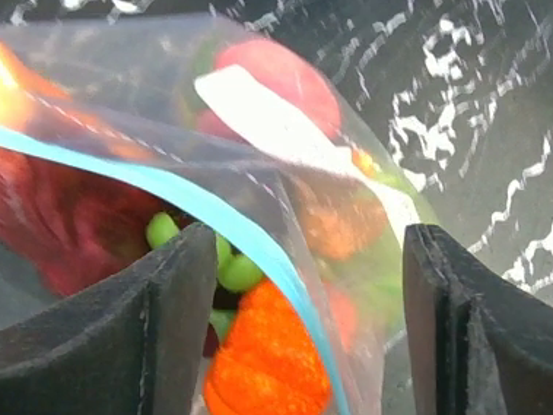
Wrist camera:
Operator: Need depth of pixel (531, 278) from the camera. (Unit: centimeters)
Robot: 38.6 cm
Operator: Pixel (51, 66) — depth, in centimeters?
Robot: 21.6 cm
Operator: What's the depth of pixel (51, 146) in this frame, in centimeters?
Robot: 17.7 cm
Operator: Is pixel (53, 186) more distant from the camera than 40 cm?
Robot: no
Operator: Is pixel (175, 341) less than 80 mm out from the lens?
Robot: no
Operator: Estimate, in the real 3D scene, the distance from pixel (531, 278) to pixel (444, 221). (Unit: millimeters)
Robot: 65 mm
